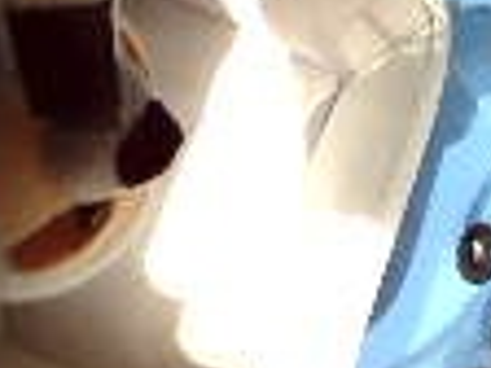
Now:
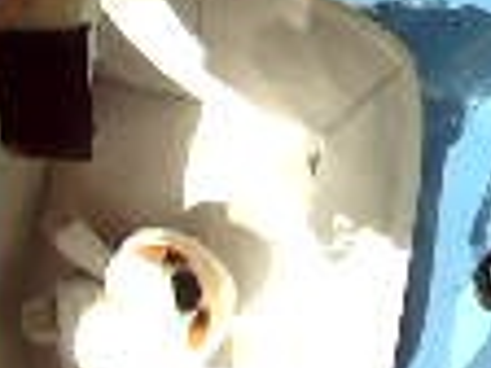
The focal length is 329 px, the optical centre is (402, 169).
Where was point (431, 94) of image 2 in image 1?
[455, 67]
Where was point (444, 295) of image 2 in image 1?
[427, 260]
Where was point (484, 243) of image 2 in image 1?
[473, 218]
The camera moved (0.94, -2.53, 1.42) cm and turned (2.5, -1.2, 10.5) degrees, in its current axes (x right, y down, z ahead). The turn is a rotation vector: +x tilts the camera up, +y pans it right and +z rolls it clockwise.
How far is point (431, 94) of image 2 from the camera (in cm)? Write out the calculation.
Same point in image 1: (455, 67)
Lens distortion: small
Corrected for the turn = (455, 67) rotated by (-2.5, 1.2, -10.5) degrees = (443, 74)
Shift in y = 74 - 94 = -20 px
Pixels from centre = 74 - 169 = -95 px
Depth = (focal length * move down - pixels from centre * move ahead) / shift = (329 * (-2.53) - (-95) * 1.42) / (-20) = (-832.37 - (-134.9)) / (-20) = -697.47 / (-20) = 34.9 cm
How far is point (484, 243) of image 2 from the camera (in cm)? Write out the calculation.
Same point in image 1: (473, 218)
Lens distortion: small
Corrected for the turn = (473, 218) rotated by (-2.5, 1.2, -10.5) degrees = (490, 218)
Shift in y = 218 - 243 = -25 px
Pixels from centre = 218 - 169 = 49 px
Depth = (focal length * move down - pixels from centre * move ahead) / shift = (329 * (-2.53) - 49 * 1.42) / (-25) = (-832.37 - 69.58) / (-25) = -901.95 / (-25) = 36.1 cm
